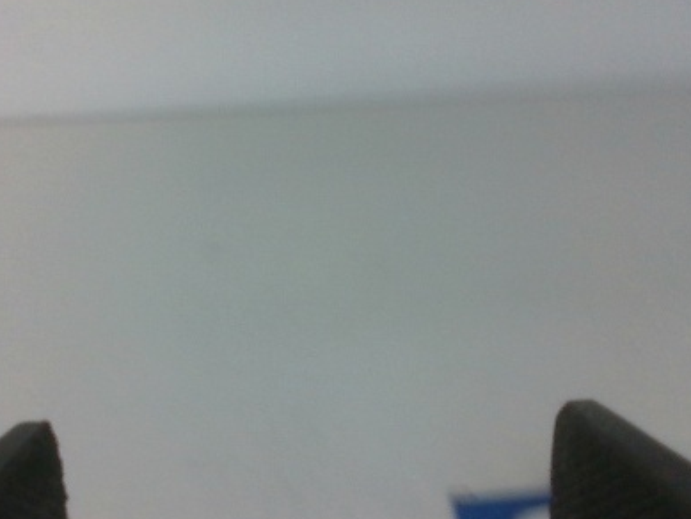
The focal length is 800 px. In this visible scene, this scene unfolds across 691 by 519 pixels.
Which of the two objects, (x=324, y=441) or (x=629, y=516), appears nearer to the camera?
(x=629, y=516)

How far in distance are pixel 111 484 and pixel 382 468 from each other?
15.2 centimetres

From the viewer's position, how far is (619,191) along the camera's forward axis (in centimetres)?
58.9

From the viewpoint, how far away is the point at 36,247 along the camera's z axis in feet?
1.70

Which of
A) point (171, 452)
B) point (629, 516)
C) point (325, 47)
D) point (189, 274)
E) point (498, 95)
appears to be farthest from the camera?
point (498, 95)

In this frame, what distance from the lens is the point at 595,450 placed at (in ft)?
0.35

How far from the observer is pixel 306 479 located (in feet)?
1.47

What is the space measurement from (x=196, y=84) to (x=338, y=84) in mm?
105

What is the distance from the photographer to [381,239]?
54.7 cm

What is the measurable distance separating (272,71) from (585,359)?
0.29 m

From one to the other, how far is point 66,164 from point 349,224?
20.3cm

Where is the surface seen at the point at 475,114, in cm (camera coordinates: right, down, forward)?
(9.8, -11.0, 61.8)

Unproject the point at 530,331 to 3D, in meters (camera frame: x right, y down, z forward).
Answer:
(0.117, 0.046, 0.517)

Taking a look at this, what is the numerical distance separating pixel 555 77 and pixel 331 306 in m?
0.26

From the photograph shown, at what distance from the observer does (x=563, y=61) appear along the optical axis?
615mm

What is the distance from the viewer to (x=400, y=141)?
0.60 meters

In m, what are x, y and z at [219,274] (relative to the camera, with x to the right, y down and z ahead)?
(-0.082, 0.010, 0.519)

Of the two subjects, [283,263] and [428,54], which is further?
[428,54]

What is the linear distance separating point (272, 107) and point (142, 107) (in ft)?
0.32

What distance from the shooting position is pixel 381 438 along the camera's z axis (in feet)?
1.53

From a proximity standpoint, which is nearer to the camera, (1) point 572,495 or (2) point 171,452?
(1) point 572,495

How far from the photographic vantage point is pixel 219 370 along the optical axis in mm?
481

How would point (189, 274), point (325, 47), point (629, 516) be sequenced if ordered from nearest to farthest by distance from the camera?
point (629, 516) < point (189, 274) < point (325, 47)
